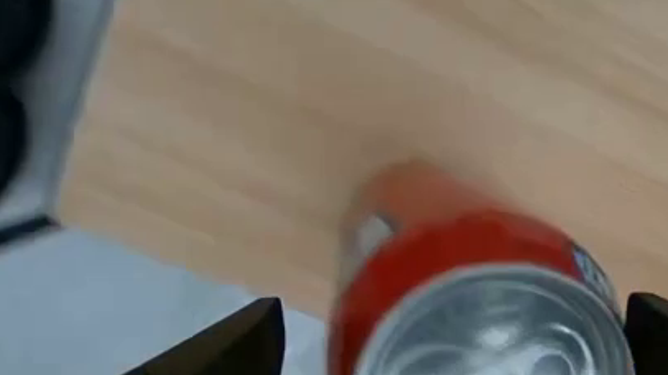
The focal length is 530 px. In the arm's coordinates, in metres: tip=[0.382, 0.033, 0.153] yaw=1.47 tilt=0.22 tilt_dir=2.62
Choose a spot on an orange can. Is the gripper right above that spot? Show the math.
Orange can: pixel (477, 361)
Going straight down, the gripper lands at: (454, 329)
Offset right in the image ≈ 0.003 m
Offset up in the image ≈ -0.005 m
Image right, in the arm's axes = (cos(yaw), sin(yaw)) = (cos(1.47), sin(1.47)) = (0.101, 0.995)
Image up, in the arm's axes = (-sin(yaw), cos(yaw)) = (-0.995, 0.101)
Move = offset right × image right + offset up × image up = 0.003 × (0.101, 0.995) + (-0.005) × (-0.995, 0.101) = (0.005, 0.002) m
Goal = tip + move = (0.382, 0.033) + (0.005, 0.002) = (0.387, 0.035) m
Distance to move = √(0.005² + 0.002²) = 0.005 m
Lined up (within 0.02 m)? 0.005 < 0.02, so yes
